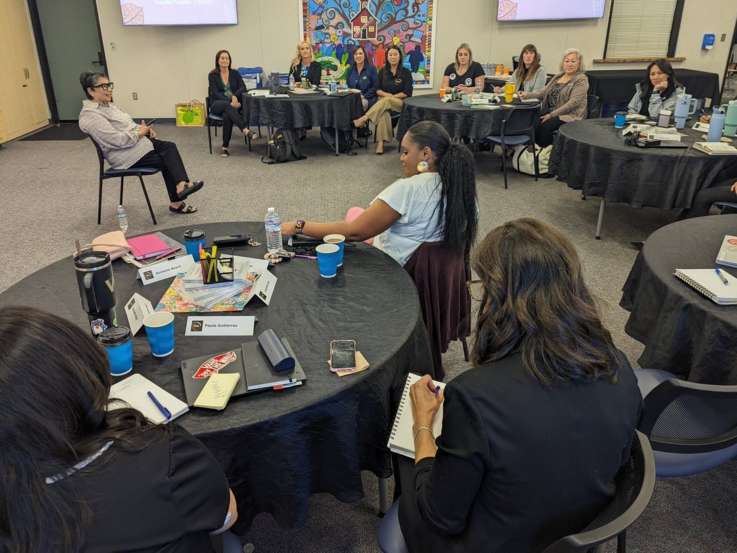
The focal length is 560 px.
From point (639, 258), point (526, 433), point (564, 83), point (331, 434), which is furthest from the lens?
point (564, 83)

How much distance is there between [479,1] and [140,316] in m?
7.89

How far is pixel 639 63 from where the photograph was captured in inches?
328

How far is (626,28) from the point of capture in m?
8.21

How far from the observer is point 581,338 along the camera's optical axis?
1.13 metres

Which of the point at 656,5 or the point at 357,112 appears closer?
the point at 357,112

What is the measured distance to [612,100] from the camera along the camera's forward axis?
7.71m

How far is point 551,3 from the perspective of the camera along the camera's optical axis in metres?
7.94

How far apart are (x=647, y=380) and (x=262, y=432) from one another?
145cm

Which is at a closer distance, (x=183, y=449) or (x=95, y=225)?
(x=183, y=449)

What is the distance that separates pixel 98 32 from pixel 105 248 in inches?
306

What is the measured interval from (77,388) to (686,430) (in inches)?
64.2

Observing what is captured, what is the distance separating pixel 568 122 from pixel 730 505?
392 cm

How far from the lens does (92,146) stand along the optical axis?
7.21 m

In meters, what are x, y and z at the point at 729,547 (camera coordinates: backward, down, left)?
(-1.89, 0.90, -1.20)

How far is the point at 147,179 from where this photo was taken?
19.4ft

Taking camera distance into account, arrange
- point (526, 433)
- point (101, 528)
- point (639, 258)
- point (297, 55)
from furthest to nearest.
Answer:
point (297, 55) → point (639, 258) → point (526, 433) → point (101, 528)

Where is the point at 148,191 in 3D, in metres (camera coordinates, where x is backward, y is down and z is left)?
(-5.52, -0.84, 2.19)

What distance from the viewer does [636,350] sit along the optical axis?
9.80ft

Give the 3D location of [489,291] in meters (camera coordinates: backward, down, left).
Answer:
(-1.21, 0.03, -0.26)

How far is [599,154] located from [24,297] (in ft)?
12.3

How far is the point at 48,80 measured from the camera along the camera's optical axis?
8.29 m

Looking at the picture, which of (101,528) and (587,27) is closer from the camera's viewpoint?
(101,528)
